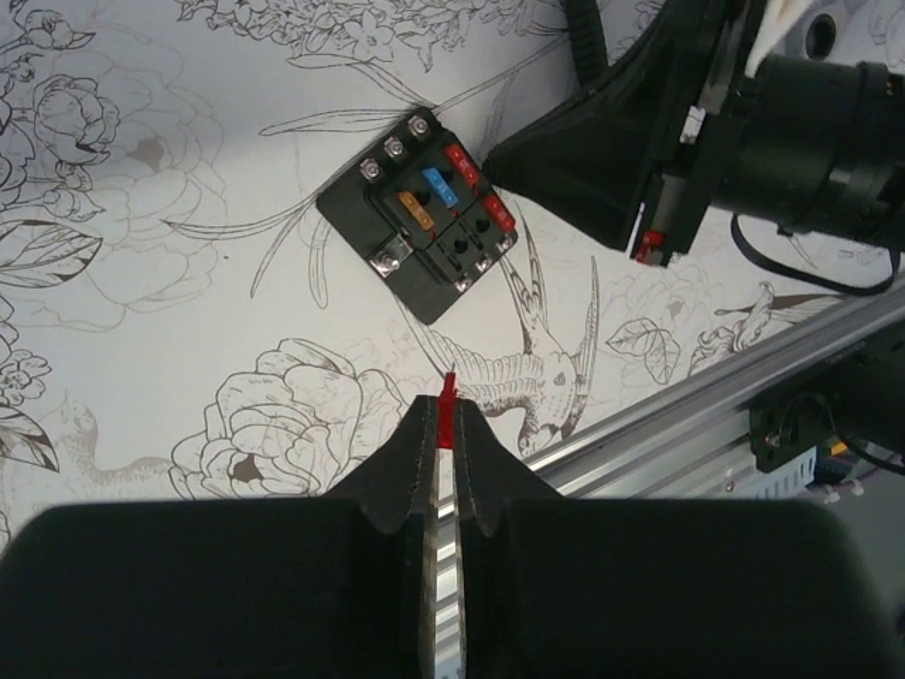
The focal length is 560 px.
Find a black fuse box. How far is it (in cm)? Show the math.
Pixel: (413, 204)
Edges: (366, 150), (479, 275)
Apparent size = √((479 − 366)² + (275 − 150)²) = 169 px
True size ≈ 8.1 cm
Distance = focal length × true size / apparent size = 560 × 8.1 / 169 = 26.8 cm
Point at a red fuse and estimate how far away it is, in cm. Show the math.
Pixel: (491, 201)
Edges: (487, 197), (512, 229)
Apparent size = √((512 − 487)² + (229 − 197)²) = 41 px
True size ≈ 2.1 cm
Distance = focal length × true size / apparent size = 560 × 2.1 / 41 = 28.7 cm
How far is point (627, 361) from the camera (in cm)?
36.0
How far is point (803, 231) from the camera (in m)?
0.21
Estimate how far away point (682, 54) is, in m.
0.17
